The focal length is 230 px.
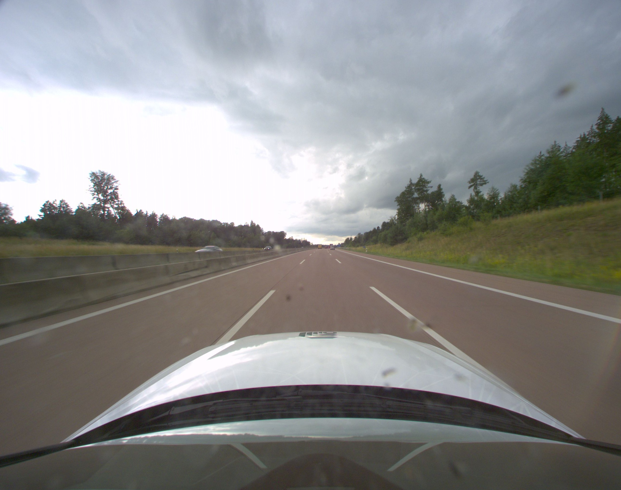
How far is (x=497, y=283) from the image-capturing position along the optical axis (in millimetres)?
8884

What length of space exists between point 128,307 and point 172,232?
8278 centimetres

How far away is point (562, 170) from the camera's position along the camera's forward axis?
25548 millimetres

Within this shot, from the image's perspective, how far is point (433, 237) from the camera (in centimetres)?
3345

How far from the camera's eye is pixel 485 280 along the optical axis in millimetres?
9563

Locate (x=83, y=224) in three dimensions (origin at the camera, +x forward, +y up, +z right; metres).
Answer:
(50.91, 4.19, -50.73)

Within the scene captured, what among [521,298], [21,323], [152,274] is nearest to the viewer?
[21,323]

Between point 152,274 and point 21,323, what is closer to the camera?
point 21,323

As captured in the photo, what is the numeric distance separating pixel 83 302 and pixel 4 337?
220cm

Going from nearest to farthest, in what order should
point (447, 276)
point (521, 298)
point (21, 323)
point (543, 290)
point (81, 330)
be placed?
point (81, 330) < point (21, 323) < point (521, 298) < point (543, 290) < point (447, 276)

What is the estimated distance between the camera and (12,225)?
127 ft

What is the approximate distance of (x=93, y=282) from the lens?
6598 millimetres

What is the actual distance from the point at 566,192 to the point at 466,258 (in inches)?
694

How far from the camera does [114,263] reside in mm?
9898

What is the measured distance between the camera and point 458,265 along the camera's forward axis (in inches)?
595

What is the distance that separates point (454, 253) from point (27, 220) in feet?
242

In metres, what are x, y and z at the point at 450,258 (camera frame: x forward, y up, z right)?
(20.18, -1.30, 11.76)

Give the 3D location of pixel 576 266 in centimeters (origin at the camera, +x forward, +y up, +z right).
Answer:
(1070, -106, 1204)

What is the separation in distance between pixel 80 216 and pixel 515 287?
7338 centimetres

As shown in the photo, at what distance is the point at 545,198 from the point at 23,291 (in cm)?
3923

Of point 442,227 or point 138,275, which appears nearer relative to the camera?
point 138,275

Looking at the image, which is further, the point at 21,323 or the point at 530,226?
the point at 530,226

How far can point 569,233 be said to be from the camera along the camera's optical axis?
14712 mm
